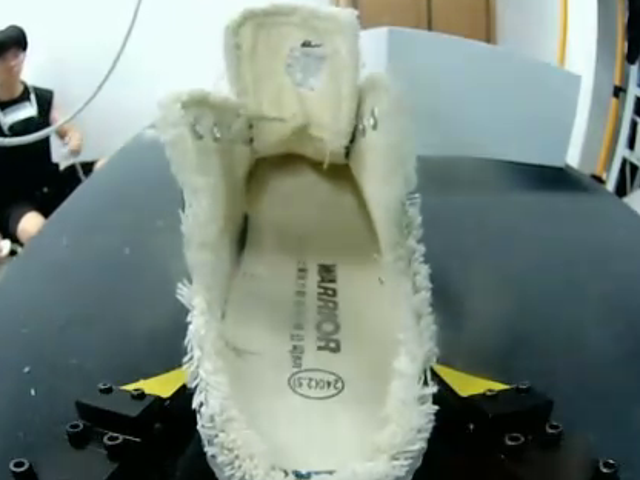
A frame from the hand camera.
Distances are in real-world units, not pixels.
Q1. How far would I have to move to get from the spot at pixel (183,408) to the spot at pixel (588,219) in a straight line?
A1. 35.0 cm.

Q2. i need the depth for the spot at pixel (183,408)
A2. 7.6 cm.

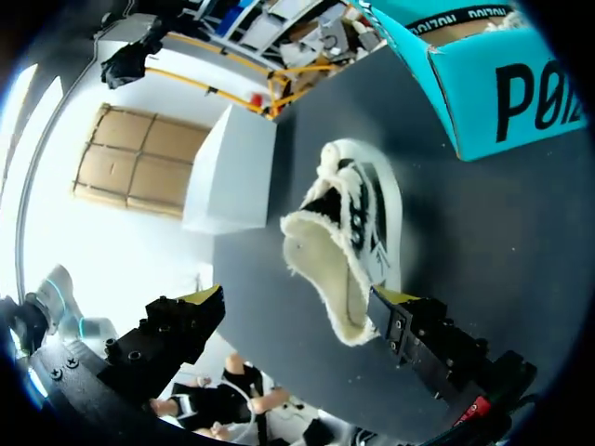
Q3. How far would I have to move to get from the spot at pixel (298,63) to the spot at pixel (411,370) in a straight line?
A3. 253.0 cm.

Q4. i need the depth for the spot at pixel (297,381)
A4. 28.4 cm.

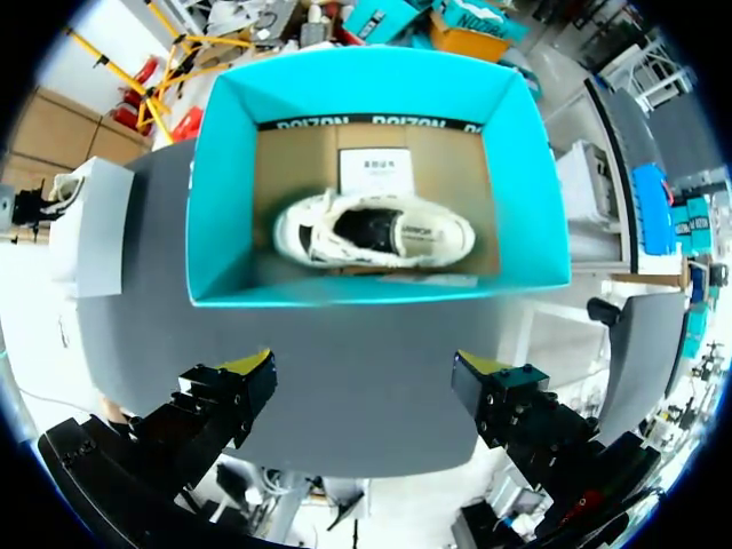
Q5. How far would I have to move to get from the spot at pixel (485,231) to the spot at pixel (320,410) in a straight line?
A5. 39.0 cm.

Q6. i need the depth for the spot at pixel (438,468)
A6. 35.6 cm.

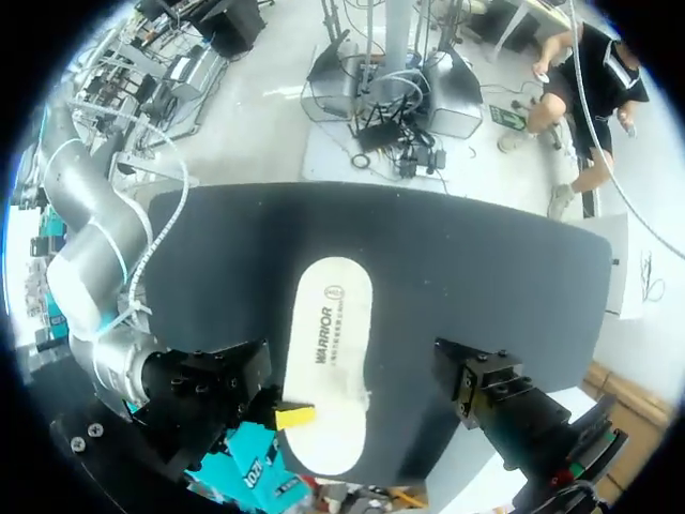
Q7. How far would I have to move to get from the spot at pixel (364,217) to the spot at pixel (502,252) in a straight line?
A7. 23.5 cm.

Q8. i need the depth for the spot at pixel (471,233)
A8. 31.6 cm.

